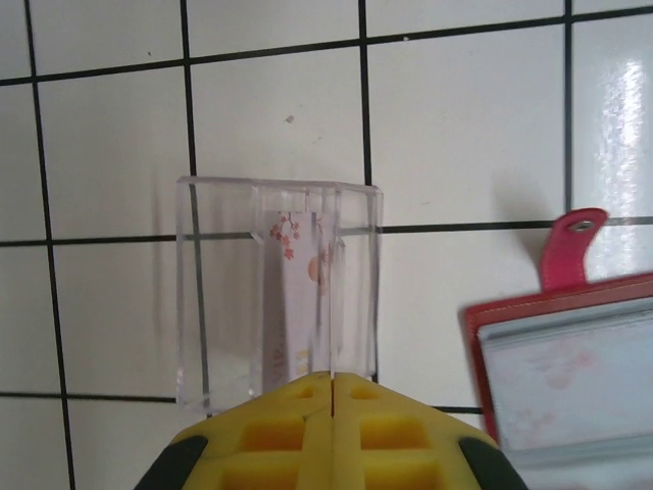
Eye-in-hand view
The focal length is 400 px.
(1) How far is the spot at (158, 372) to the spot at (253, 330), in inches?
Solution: About 3 in apart.
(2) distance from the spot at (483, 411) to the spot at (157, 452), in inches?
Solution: Around 8 in, point to point.
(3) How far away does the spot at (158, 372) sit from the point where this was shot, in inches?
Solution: Approximately 10 in.
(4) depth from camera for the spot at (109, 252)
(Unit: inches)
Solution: Roughly 10 in.
